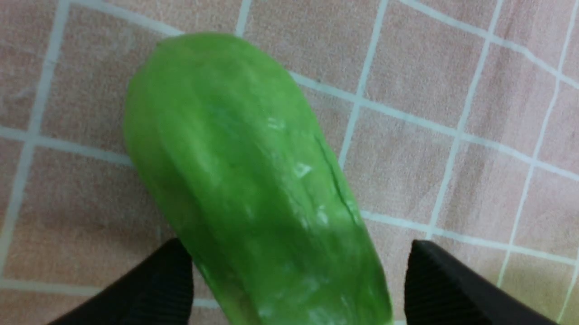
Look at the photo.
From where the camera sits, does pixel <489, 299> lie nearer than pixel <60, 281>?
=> Yes
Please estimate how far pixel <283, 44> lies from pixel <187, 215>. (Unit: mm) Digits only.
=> 67
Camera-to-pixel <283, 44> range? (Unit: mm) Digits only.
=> 131
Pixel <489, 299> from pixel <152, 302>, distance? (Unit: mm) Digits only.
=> 70
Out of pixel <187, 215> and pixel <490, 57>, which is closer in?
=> pixel <187, 215>
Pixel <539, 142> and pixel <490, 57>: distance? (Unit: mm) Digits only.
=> 48
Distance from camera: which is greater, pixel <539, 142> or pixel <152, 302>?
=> pixel <539, 142>
